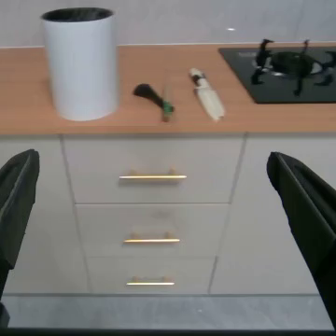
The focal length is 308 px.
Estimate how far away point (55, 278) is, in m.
0.94
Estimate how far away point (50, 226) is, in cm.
78.3
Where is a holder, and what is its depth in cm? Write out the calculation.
Position in the image: (80, 63)
Opposite edges: (49, 68), (117, 60)
Size in pixels = sqrt((117 - 49)^2 + (68 - 60)^2) = 68 px
True size ≈ 12.8 cm
Depth = focal length * true size / size in pixels = 308 * 12.8 / 68 = 58.0 cm
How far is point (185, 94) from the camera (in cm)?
69.6
